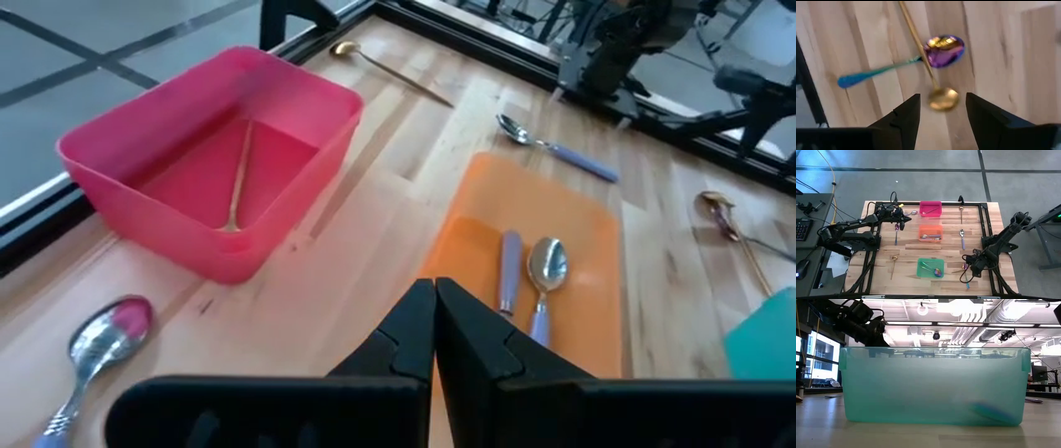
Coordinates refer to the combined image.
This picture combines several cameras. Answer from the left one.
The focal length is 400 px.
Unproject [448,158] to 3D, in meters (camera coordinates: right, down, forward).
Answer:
(0.051, -0.073, 0.429)

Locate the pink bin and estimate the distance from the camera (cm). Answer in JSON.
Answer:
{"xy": [206, 164], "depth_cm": 33.0}

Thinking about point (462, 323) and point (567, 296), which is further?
point (567, 296)

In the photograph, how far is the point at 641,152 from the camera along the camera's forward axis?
0.559m

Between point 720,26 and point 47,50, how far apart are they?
571.9 centimetres

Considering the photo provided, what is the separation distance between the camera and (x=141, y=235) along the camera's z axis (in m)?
0.255

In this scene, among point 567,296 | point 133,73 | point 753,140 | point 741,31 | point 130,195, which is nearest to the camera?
point 130,195

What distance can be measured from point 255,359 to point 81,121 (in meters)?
1.715

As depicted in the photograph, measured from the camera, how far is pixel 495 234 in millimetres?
370

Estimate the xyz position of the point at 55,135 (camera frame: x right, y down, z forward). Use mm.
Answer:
(-1210, -320, 1396)

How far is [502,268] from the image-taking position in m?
0.339

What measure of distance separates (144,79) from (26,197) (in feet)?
5.911

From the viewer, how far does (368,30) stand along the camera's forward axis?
58.2 cm

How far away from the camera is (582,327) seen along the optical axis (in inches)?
11.42

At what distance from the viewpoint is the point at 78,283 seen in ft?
0.798

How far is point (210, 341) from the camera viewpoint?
0.242 m

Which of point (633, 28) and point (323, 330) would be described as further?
point (633, 28)

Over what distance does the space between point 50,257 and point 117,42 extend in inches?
83.88
